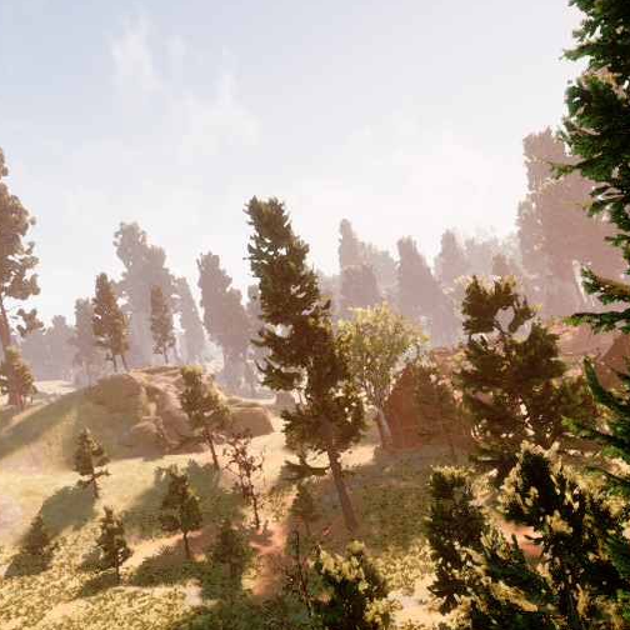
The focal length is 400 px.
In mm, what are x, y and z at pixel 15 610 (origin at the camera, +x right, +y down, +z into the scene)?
(-15989, 15778, 19270)

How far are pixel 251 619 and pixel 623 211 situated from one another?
22531 millimetres

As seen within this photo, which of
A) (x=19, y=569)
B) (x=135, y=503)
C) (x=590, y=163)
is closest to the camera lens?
(x=590, y=163)

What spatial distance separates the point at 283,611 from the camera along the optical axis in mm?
19676

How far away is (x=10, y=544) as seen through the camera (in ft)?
90.0

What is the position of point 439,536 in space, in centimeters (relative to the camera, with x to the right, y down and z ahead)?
(455, 828, 1489)

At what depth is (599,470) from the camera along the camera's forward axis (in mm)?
5433

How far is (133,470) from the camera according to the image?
39561 millimetres

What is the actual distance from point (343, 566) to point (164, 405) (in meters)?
47.8

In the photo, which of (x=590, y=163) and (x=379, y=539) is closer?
(x=590, y=163)

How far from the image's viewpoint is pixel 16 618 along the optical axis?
18747 millimetres

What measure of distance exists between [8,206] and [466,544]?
258ft

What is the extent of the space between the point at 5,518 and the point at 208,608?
844 inches

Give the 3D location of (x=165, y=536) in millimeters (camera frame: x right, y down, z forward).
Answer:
(-11800, 17461, 29670)

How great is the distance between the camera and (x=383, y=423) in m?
39.1

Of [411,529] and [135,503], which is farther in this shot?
[135,503]

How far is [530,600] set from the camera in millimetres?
16578

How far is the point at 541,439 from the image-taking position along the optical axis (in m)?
21.4

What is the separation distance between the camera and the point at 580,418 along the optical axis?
759 inches

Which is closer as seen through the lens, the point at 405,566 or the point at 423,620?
the point at 423,620

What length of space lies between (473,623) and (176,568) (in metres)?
24.1

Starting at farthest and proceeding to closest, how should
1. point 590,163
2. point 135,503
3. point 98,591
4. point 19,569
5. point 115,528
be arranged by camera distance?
1. point 135,503
2. point 19,569
3. point 115,528
4. point 98,591
5. point 590,163

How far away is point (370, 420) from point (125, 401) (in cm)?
3422
